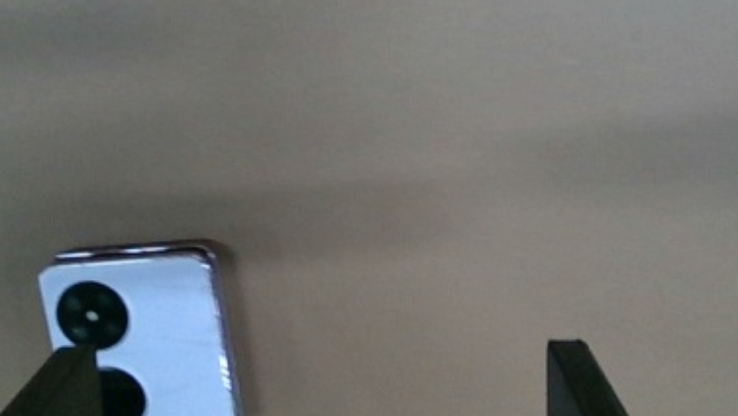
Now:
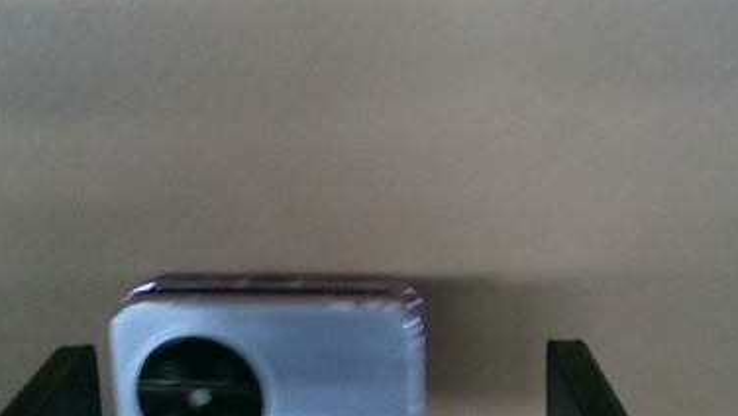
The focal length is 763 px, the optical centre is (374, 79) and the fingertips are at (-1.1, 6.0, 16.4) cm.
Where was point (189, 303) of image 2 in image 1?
[84, 263]
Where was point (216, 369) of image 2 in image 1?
[99, 298]
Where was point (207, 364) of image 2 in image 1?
[92, 296]
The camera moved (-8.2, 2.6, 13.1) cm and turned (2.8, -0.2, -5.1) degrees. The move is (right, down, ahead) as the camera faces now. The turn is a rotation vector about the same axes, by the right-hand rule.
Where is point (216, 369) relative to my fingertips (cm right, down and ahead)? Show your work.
In image 1: (99, 298)
Lens distortion: small
Without the rotation = (99, 298) rotated by (-2.8, 0.2, 5.1) degrees = (78, 313)
Disparity in x = 78 - 216 = -138 px
Pixels from centre = 78 - 374 = -296 px
Depth = (focal length * move right - pixels from centre * move ahead) / disparity = (763 * (-8.2) - (-296) * 13.1) / (-138) = (-6256.6 - (-3877.6)) / (-138) = -2379 / (-138) = 17.2 cm
Right of the camera = (x - centre x) * depth / focal length = (216 - 374) * 17.2 / 763 = -3.6 cm
Down from the camera = (y - centre y) * depth / focal length = (369 - 79) * 17.2 / 763 = 6.5 cm
From the fingertips = (right, down, depth) - fingertips = (-3.6, 6.5, 17.2) - (-1.1, 6.0, 16.4) = (-2.5, 0.5, 0.8) cm
Between the fingers? maybe
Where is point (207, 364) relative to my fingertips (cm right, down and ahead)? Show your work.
In image 1: (92, 296)
Lens distortion: small
Without the rotation = (92, 296) rotated by (-2.8, 0.2, 5.1) degrees = (71, 310)
Disparity in x = 71 - 207 = -136 px
Pixels from centre = 71 - 374 = -303 px
Depth = (focal length * move right - pixels from centre * move ahead) / disparity = (763 * (-8.2) - (-303) * 13.1) / (-136) = (-6256.6 - (-3969.3)) / (-136) = -2287.3 / (-136) = 16.8 cm
Right of the camera = (x - centre x) * depth / focal length = (207 - 374) * 16.8 / 763 = -3.7 cm
Down from the camera = (y - centre y) * depth / focal length = (364 - 79) * 16.8 / 763 = 6.3 cm
From the fingertips = (right, down, depth) - fingertips = (-3.7, 6.3, 16.8) - (-1.1, 6.0, 16.4) = (-2.6, 0.3, 0.4) cm
Between the fingers? maybe
